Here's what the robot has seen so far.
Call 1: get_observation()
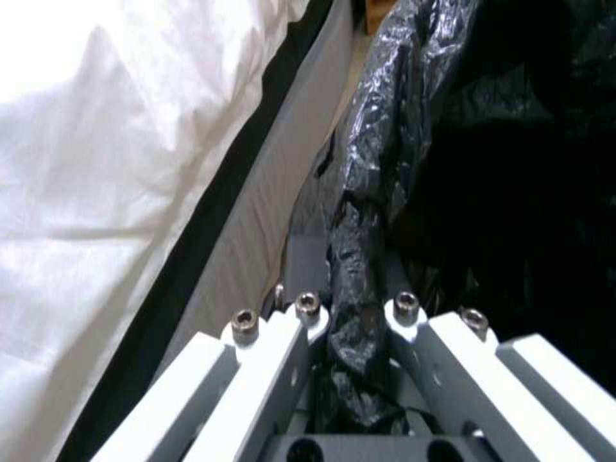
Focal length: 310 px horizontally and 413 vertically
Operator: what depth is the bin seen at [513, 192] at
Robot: 20.5 cm
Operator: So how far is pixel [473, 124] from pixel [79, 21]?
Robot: 32.1 cm
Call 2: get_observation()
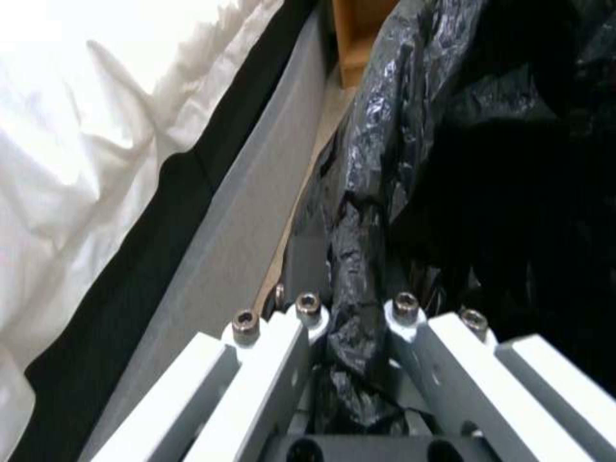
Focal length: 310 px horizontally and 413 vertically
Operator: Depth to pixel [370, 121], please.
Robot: 12.1 cm
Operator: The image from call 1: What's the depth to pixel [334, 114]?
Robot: 107.7 cm
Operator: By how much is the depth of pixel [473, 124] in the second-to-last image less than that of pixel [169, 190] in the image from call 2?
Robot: 28.1 cm
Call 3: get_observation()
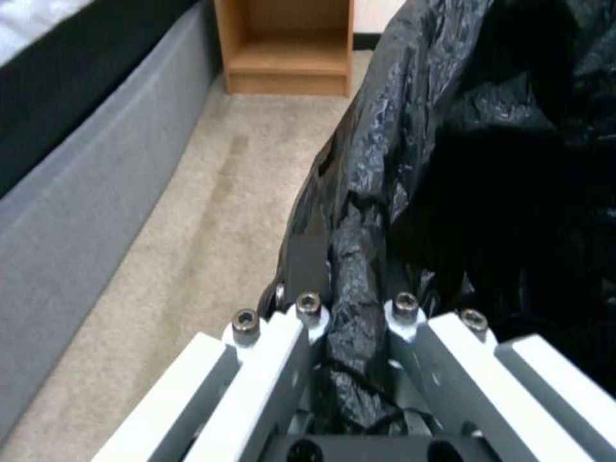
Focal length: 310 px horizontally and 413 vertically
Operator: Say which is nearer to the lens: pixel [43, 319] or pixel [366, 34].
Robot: Pixel [43, 319]
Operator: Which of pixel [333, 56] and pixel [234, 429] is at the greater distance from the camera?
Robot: Pixel [333, 56]
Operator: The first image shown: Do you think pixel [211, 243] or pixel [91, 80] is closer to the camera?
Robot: Pixel [91, 80]
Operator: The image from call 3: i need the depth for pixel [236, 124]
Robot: 90.9 cm
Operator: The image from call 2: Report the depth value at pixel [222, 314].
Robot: 55.4 cm
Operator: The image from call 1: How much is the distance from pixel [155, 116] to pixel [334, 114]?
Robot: 82.3 cm
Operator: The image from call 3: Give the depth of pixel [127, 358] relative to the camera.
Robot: 49.1 cm
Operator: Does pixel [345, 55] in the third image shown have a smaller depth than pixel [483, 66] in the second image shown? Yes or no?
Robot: No
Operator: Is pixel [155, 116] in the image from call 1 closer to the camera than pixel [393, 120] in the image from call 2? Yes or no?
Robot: No
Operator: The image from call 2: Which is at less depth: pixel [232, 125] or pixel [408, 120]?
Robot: Pixel [408, 120]
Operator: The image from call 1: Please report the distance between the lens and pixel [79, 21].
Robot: 27.0 cm
